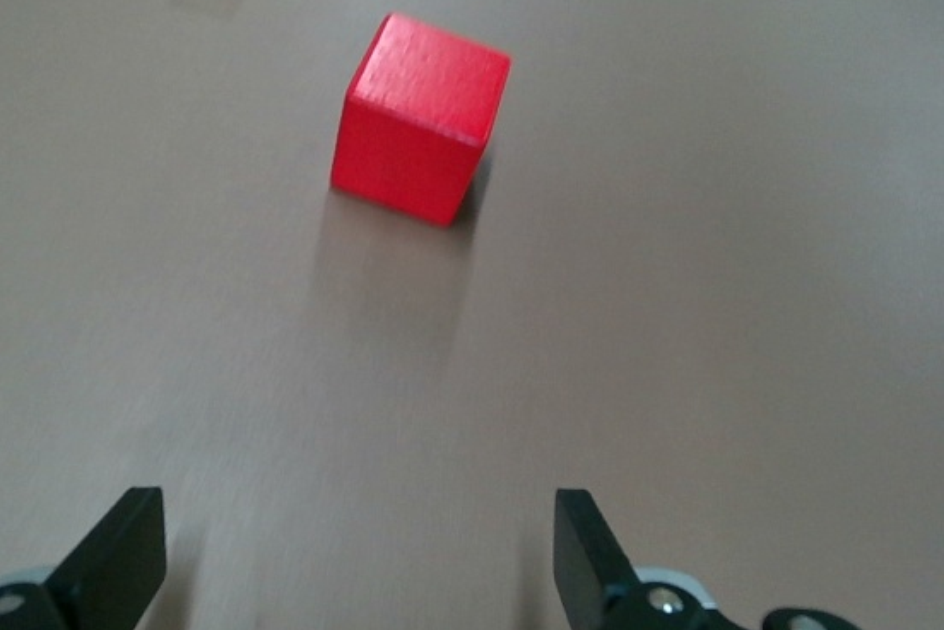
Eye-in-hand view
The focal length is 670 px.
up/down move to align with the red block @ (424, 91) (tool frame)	0.112 metres up
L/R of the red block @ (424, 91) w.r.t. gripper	Right
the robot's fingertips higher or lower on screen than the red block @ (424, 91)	Lower
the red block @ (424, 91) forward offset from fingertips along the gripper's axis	0.071 metres
